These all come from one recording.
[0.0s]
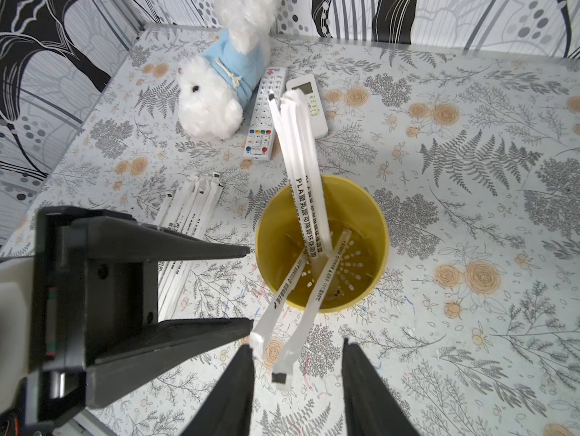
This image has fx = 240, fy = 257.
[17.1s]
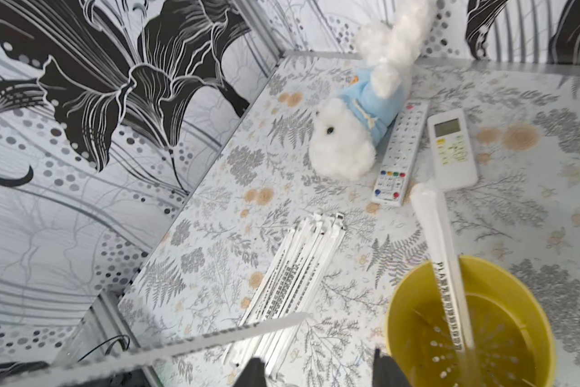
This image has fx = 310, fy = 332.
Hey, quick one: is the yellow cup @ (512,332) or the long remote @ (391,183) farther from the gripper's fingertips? the long remote
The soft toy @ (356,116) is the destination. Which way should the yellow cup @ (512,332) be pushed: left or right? left
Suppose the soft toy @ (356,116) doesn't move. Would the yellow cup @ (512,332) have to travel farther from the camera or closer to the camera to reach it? farther
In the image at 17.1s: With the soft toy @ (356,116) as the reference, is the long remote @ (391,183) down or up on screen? down
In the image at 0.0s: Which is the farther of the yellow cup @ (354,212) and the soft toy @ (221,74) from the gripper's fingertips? the soft toy
